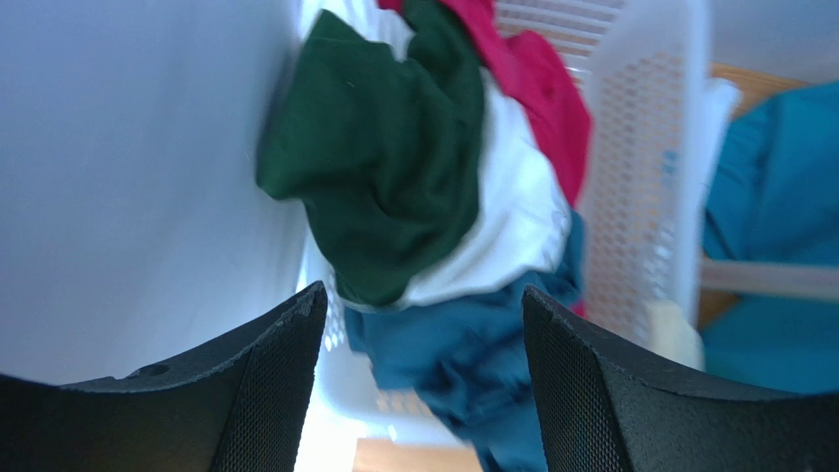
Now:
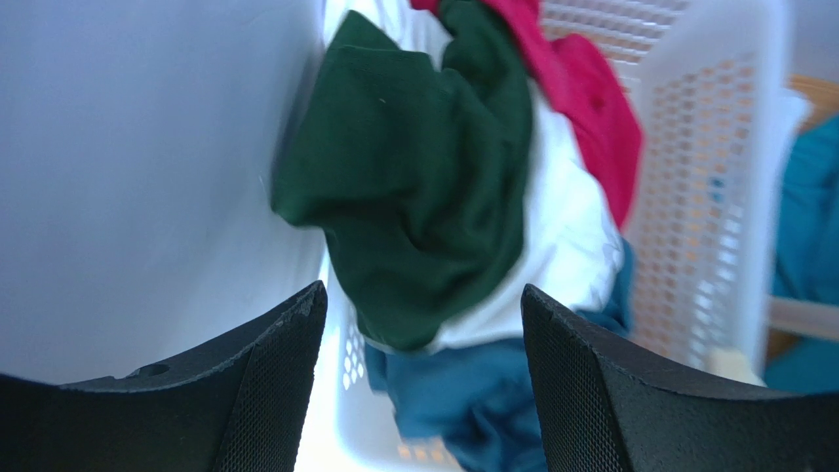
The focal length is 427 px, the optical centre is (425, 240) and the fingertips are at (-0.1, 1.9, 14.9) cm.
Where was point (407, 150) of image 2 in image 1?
[374, 128]
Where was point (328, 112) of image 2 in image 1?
[304, 94]
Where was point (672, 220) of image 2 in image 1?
[620, 196]
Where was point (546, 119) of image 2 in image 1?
[498, 103]
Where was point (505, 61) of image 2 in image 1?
[459, 53]
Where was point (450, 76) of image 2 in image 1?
[411, 64]
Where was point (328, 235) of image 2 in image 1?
[307, 206]
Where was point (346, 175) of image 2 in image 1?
[321, 150]
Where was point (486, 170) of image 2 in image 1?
[443, 144]
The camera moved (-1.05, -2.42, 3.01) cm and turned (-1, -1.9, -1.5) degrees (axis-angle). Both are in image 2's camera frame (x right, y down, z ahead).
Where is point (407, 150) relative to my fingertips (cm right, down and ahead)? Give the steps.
Match in image 1: (374, 128)
Lens distortion: small
Corrected for the turn = (374, 128) rotated by (1, 1.9, 1.5) degrees = (391, 119)
Shift in y = 119 - 150 = -31 px
Pixels from centre = 119 - 240 = -121 px
Depth = (focal length * move down - pixels from centre * move ahead) / shift = (427 * (-2.42) - (-121) * 3.01) / (-31) = (-1033.34 - (-364.21)) / (-31) = -669.13 / (-31) = 21.6 cm
Right of the camera = (x - centre x) * depth / focal length = (407 - 425) * 21.6 / 427 = -0.9 cm
Down from the camera = (y - centre y) * depth / focal length = (150 - 240) * 21.6 / 427 = -4.6 cm
From the fingertips = (right, down, depth) - fingertips = (-0.9, -4.6, 21.6) - (-0.1, 1.9, 14.9) = (-0.8, -6.5, 6.7) cm
Between the fingers? no
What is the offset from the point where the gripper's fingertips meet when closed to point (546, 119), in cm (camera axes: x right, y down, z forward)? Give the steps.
Match in image 1: (498, 103)
Lens distortion: small
Corrected for the turn = (498, 103) rotated by (1, 1.9, 1.5) degrees = (517, 96)
Shift in x = 517 - 546 = -29 px
Pixels from centre = 517 - 425 = 92 px
Depth = (focal length * move right - pixels from centre * move ahead) / shift = (427 * (-1.05) - 92 * 3.01) / (-29) = (-448.35 - 276.92) / (-29) = -725.27 / (-29) = 25.0 cm
Right of the camera = (x - centre x) * depth / focal length = (546 - 425) * 25.0 / 427 = 7.1 cm
Down from the camera = (y - centre y) * depth / focal length = (119 - 240) * 25.0 / 427 = -7.1 cm
From the fingertips = (right, down, depth) - fingertips = (7.1, -7.1, 25.0) - (-0.1, 1.9, 14.9) = (7.2, -9.0, 10.1) cm
Between the fingers? no
